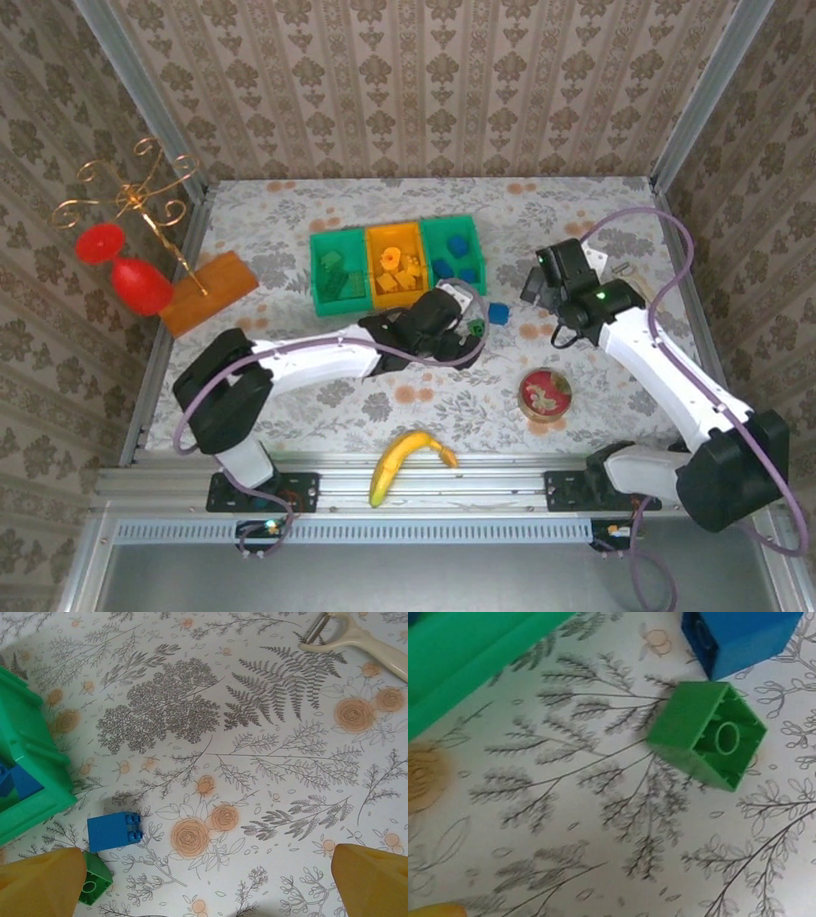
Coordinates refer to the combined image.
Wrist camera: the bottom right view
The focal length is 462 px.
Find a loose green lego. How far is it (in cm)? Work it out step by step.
Position in the image: (708, 733)
Edges: (666, 703), (754, 755)
Size in the image = √((754 - 666)² + (755 - 703)²) = 102 px
Actual size ≈ 4.2 cm
Distance from the camera = focal length · actual size / size in the image = 462 · 4.2 / 102 = 19.0 cm
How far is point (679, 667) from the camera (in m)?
0.210
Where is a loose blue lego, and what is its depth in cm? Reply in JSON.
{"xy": [741, 615], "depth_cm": 18.3}
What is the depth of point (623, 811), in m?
0.189
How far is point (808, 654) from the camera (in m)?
0.216
